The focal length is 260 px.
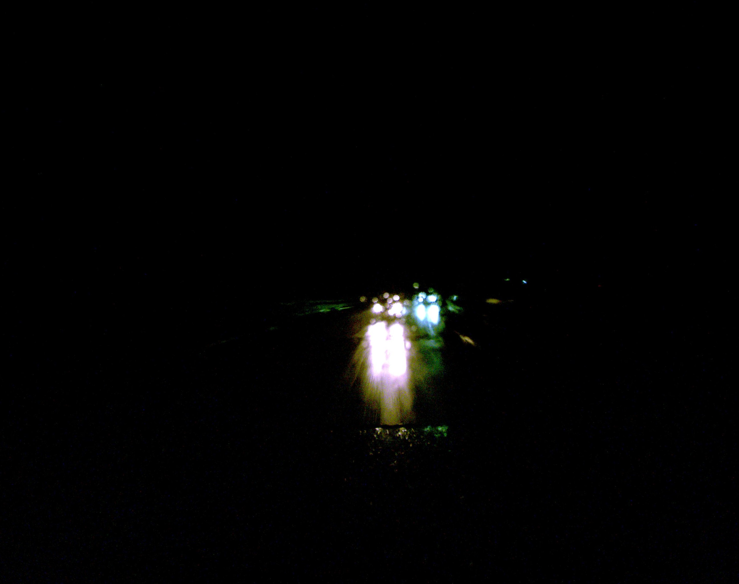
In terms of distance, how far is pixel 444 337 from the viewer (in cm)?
961

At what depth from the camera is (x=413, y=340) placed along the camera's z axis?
30.6 feet

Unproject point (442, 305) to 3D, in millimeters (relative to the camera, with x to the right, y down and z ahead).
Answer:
(7017, 1070, 25546)

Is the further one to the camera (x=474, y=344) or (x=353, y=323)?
(x=353, y=323)

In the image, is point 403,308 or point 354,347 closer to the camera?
point 354,347

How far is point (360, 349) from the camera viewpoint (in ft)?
25.4

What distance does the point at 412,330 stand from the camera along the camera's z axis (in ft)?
37.4

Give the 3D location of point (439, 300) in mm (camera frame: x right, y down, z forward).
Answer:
(9072, 675, 34540)

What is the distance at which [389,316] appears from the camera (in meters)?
17.5

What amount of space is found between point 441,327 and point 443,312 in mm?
7235

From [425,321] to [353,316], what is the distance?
596 cm

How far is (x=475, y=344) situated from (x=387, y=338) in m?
3.31

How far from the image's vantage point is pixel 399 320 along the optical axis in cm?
1636

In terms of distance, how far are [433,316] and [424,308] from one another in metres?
6.19

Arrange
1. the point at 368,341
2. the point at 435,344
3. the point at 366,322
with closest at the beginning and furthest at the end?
1. the point at 435,344
2. the point at 368,341
3. the point at 366,322

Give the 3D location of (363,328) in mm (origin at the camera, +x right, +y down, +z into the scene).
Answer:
(-332, 1630, 12440)

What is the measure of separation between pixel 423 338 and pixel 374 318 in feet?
20.0

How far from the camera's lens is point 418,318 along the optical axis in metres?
15.9

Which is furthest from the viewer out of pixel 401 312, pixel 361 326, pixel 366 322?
pixel 401 312

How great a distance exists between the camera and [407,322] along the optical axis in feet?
46.9

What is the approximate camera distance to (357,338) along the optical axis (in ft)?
31.9

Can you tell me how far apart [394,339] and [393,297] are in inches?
283

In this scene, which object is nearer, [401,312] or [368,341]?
[368,341]
